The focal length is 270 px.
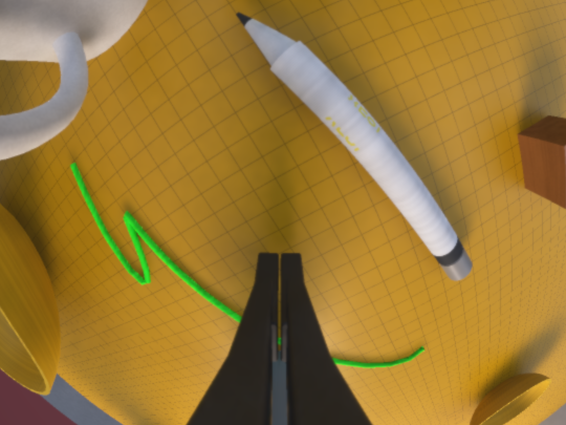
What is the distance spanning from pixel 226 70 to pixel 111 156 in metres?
0.061

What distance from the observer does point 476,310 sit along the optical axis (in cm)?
12.7

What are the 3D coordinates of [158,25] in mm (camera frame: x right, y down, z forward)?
(-48, -71, 77)

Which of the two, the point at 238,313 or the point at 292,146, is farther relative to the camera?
the point at 238,313

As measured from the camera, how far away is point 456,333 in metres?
0.134

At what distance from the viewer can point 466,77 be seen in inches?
3.20

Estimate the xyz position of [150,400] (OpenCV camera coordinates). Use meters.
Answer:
(-0.116, 0.163, 0.173)

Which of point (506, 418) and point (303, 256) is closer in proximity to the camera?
point (303, 256)

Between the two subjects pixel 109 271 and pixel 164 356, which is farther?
pixel 164 356

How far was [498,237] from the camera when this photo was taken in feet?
0.356

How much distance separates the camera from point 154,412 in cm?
18.4

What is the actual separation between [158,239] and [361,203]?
88mm

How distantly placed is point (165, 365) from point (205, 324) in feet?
0.200

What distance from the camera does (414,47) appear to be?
0.079 m

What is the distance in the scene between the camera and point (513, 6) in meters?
0.064

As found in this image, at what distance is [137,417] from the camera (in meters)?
0.195

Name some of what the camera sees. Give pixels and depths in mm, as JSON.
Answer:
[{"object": "marker", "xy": [362, 142], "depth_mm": 81}, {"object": "cube", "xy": [558, 158], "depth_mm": 66}, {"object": "bowl", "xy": [11, 290], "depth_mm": 70}]

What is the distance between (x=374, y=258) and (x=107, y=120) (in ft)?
0.427
